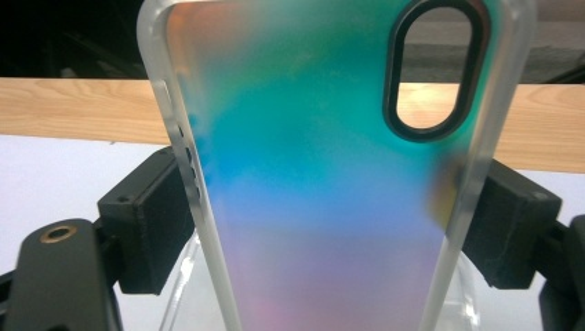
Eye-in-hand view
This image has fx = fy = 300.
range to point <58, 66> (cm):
121.8
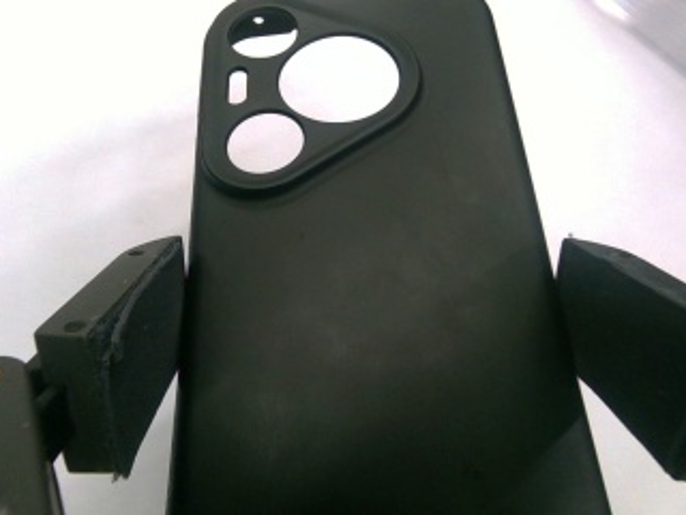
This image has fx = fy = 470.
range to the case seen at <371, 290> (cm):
9.2
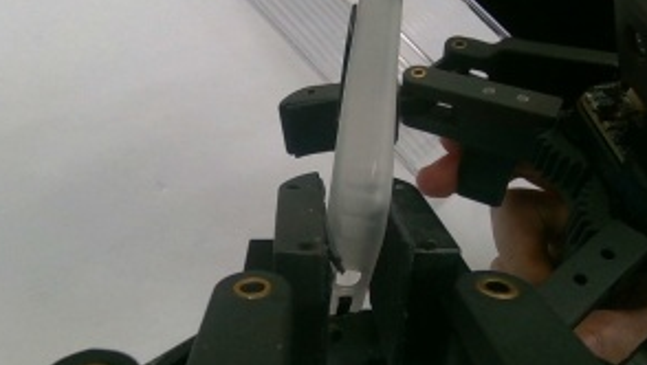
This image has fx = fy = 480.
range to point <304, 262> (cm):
7.9
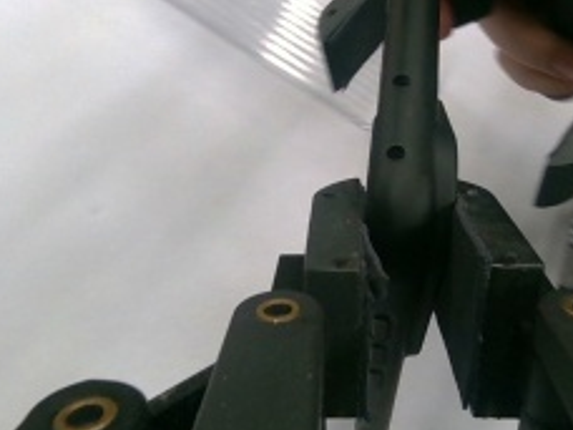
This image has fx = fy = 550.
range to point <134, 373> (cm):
24.5
